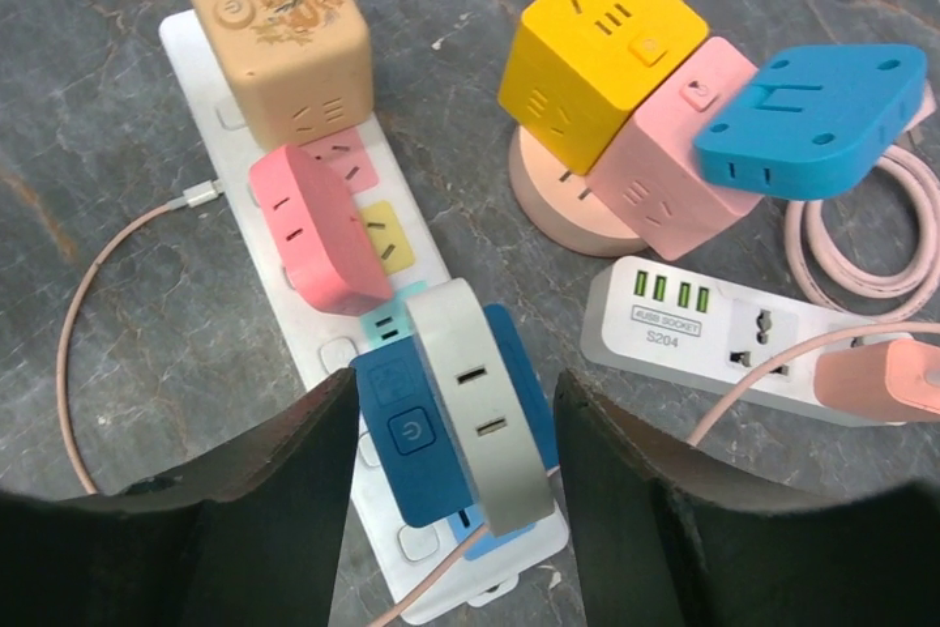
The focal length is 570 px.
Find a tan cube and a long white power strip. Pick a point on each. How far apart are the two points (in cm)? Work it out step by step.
Tan cube: at (290, 45), depth ≈ 20.6 cm
Long white power strip: at (682, 327), depth ≈ 26.4 cm
Offset across the image ≈ 19.6 cm
Depth offset = 26.4 − 20.6 = 5.8 cm
Straight-line distance = √(offset across the image² + depth offset²) = √(19.6² + 5.8²) = 20.4 cm
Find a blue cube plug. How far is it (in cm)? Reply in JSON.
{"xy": [797, 137], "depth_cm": 18.1}
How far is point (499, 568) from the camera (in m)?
0.234
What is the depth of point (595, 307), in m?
0.274
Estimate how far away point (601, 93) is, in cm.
22.0
